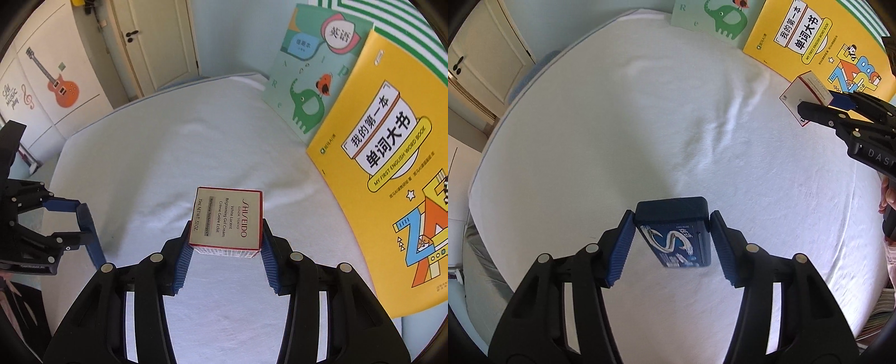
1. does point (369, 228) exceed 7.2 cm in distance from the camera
yes
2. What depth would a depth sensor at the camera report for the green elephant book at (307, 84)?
around 23.9 cm
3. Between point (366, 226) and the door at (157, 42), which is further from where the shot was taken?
the door at (157, 42)
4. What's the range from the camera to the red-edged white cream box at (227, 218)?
around 10.5 cm
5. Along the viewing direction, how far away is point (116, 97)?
around 141.6 cm
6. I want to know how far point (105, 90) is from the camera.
around 119.3 cm
